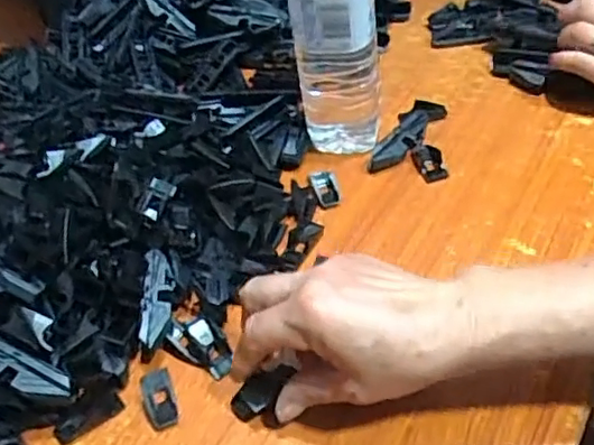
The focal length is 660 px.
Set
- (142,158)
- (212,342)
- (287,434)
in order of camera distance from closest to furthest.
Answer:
(287,434), (212,342), (142,158)

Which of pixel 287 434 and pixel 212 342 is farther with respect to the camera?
pixel 212 342

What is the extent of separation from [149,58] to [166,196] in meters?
0.24

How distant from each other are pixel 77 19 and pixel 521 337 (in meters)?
0.59

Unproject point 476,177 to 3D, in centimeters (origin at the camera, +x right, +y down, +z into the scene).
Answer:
(14.5, -3.6, 53.1)

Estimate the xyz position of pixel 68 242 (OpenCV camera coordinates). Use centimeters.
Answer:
(-15.5, 1.4, 45.0)

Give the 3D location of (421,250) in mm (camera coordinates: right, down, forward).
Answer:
(91, 20, 482)

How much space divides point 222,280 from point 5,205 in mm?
160

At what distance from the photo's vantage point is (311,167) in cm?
57.0

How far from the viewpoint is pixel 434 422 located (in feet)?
1.28

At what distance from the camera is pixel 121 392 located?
43.1 cm

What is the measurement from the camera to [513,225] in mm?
489

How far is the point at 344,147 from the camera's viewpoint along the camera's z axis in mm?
583

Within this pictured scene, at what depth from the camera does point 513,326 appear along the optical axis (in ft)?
1.08

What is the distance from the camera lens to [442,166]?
54.2cm

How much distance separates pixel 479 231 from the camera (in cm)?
48.9

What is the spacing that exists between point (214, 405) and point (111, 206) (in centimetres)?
16.7

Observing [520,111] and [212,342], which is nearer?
[212,342]

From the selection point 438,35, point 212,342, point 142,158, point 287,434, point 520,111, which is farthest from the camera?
point 438,35

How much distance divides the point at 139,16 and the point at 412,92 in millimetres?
306

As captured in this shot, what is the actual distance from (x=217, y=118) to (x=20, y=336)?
0.26 m

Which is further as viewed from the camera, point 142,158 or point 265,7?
point 265,7

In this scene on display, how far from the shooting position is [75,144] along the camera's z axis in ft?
1.71
